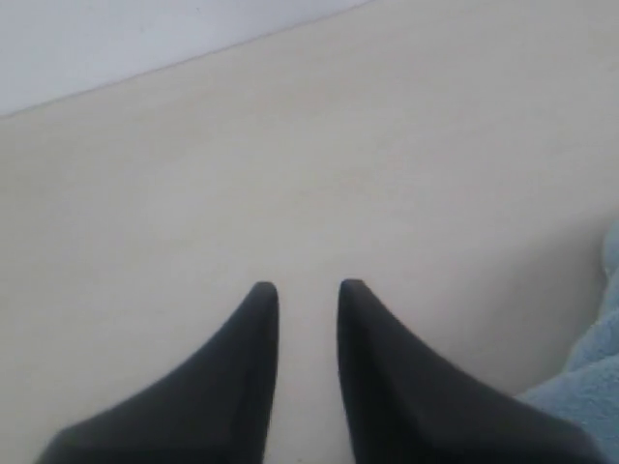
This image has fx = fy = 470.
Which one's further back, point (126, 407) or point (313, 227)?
Point (313, 227).
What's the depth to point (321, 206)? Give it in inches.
14.0 inches.
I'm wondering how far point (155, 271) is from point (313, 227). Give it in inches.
4.7 inches.
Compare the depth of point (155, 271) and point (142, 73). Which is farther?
Point (142, 73).
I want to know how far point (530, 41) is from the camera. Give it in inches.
16.4 inches.
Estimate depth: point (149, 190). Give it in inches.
15.2 inches.
